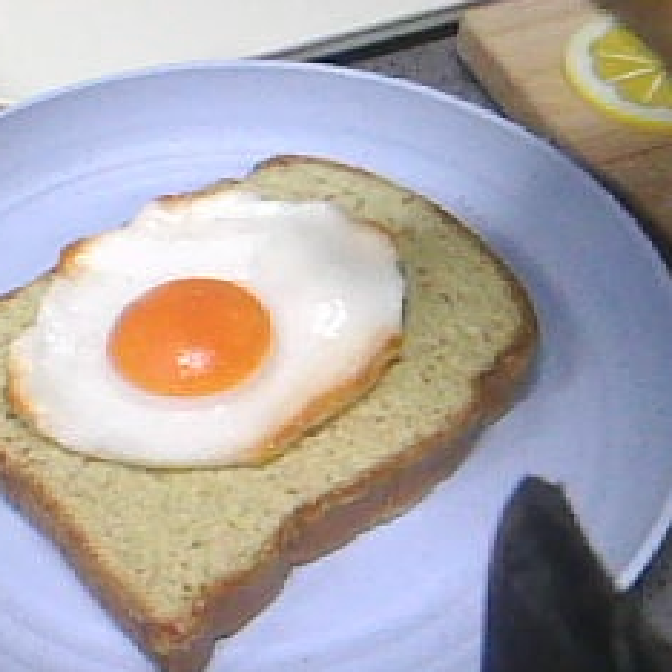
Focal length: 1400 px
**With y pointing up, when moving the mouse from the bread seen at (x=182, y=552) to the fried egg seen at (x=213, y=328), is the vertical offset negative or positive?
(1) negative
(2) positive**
2

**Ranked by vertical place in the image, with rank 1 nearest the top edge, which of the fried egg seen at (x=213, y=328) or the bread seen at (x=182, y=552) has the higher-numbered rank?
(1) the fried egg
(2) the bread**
2

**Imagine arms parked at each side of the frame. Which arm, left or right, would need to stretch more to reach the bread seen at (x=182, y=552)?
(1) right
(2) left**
1

